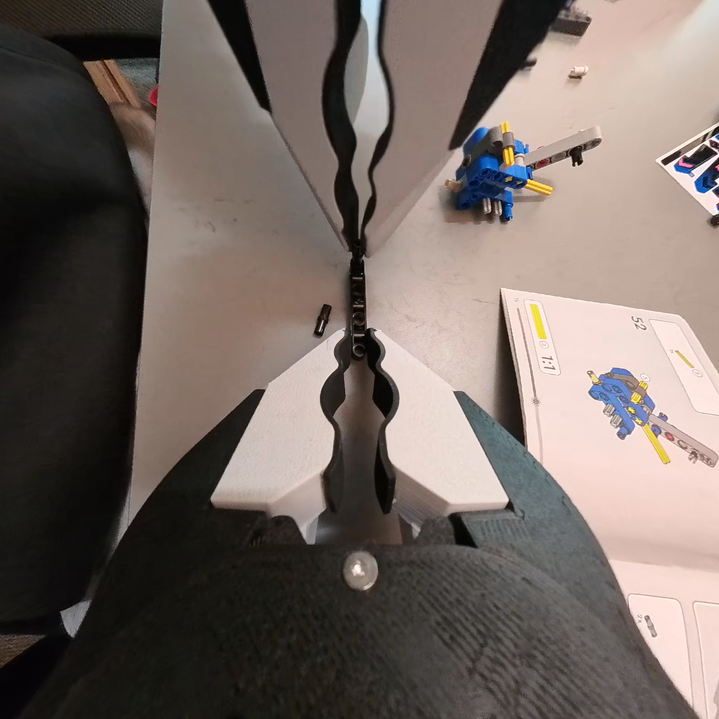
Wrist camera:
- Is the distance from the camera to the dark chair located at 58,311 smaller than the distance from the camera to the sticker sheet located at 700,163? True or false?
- true
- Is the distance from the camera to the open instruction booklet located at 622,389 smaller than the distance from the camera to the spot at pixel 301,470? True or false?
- false
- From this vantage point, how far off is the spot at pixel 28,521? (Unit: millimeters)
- 135 mm
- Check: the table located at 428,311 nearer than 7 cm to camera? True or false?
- false
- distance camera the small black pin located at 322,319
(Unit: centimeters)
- 15.2 cm
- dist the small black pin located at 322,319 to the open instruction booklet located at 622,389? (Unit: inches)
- 5.7 in
